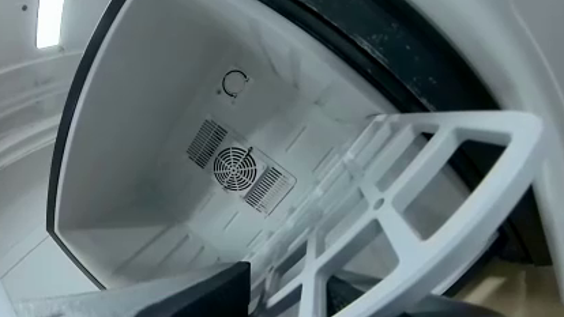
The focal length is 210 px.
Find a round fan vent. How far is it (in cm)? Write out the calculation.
Pixel: (235, 170)
Edge pixels: (229, 147), (241, 190)
Size in pixels = sqrt((241 - 229)^2 + (190 - 147)^2) = 45 px
Physical size: about 8.3 cm
Depth = focal length * physical size / size in pixels = 210 * 8.3 / 45 = 38.7 cm
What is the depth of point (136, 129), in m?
0.264
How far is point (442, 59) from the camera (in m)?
0.066
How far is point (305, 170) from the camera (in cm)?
36.4
